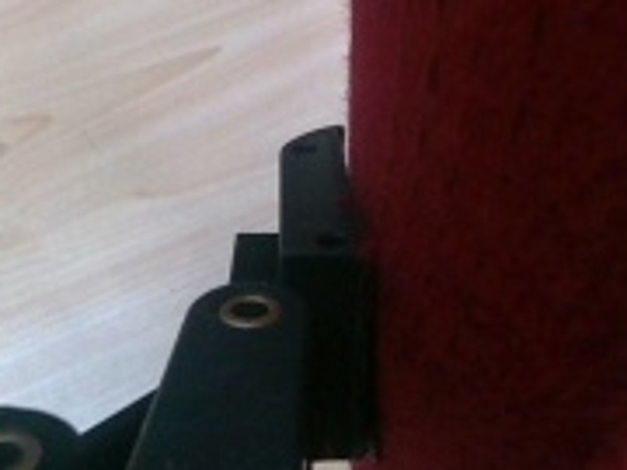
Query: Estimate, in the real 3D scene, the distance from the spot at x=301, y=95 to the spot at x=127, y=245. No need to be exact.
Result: 3 in
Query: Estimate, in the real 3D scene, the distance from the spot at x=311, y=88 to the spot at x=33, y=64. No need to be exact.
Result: 4 in
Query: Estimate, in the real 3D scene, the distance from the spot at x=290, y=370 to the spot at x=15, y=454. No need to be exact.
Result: 1 in
